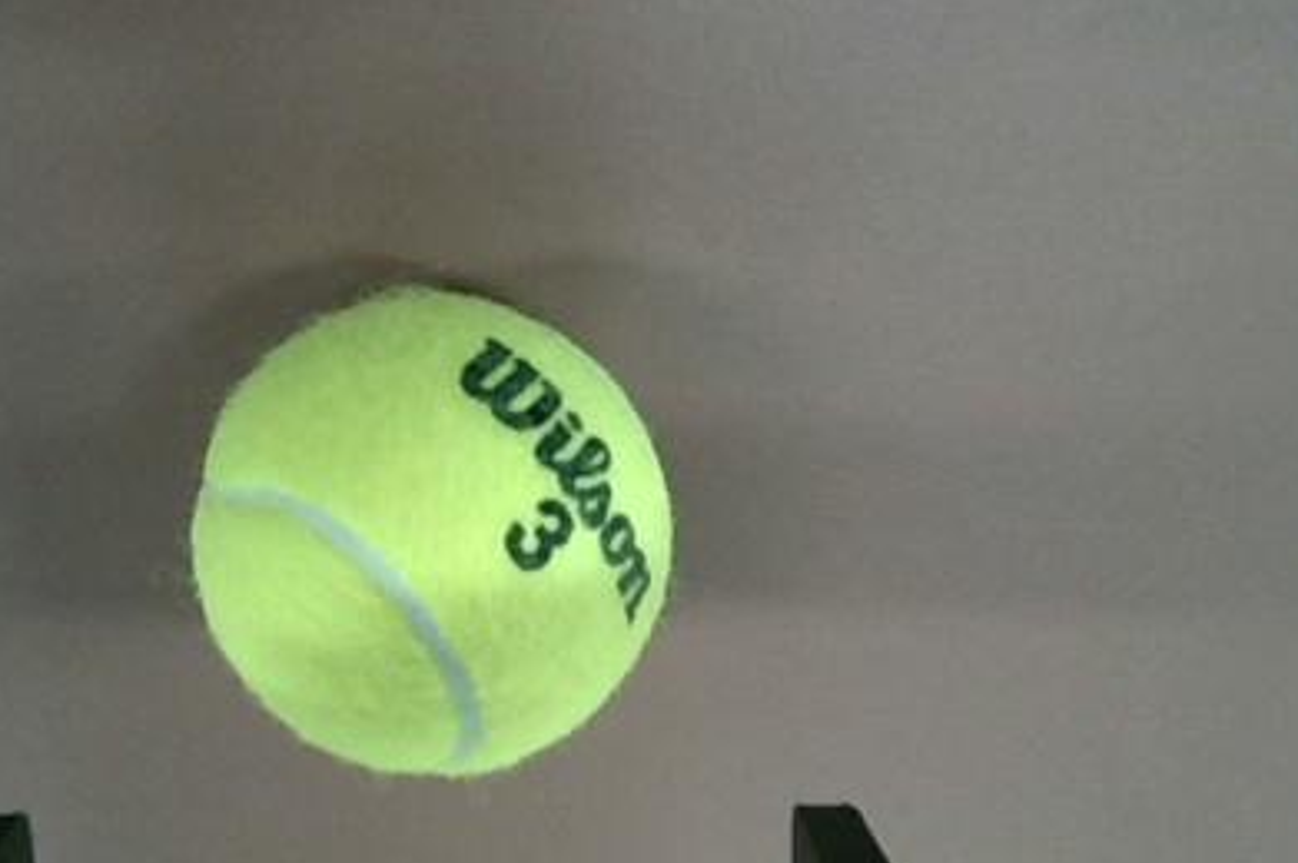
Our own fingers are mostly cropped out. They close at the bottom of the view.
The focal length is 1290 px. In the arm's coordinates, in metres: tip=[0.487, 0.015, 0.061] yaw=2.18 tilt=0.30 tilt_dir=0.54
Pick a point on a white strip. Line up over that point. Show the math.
White strip: pixel (303, 509)
Going straight down, the gripper lands at: (420, 771)
Gap right in the picture ≈ -0.013 m
Gap up in the picture ≈ 0.039 m
Picture right, in the arm's axes = (cos(yaw), sin(yaw)) = (cos(2.18), sin(2.18)) = (-0.572, 0.820)
Picture up, in the arm's axes = (-sin(yaw), cos(yaw)) = (-0.820, -0.572)
Move = gap right × picture right + gap up × picture up = -0.013 × (-0.572, 0.820) + 0.039 × (-0.820, -0.572) = (-0.025, -0.033) m
New position = tip + move = (0.487, 0.015) + (-0.025, -0.033) = (0.462, -0.018) m
Distance to move = √((-0.025)² + (-0.033)²) = 0.041 m
Lined up before moving (within 0.02 m)? 0.041 ≥ 0.02, so no
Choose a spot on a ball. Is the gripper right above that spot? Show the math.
Ball: pixel (429, 532)
Going straight down, the gripper lands at: (420, 771)
Gap right in the picture ≈ 0.003 m
Gap up in the picture ≈ 0.037 m
Picture right, in the arm's axes = (cos(yaw), sin(yaw)) = (cos(2.18), sin(2.18)) = (-0.572, 0.820)
Picture up, in the arm's axes = (-sin(yaw), cos(yaw)) = (-0.820, -0.572)
Move = gap right × picture right + gap up × picture up = 0.003 × (-0.572, 0.820) + 0.037 × (-0.820, -0.572) = (-0.032, -0.019) m
New position = tip + move = (0.487, 0.015) + (-0.032, -0.019) = (0.455, -0.004) m
Distance to move = √((-0.032)² + (-0.019)²) = 0.037 m
Lined up (within 0.02 m)? 0.037 ≥ 0.02, so no
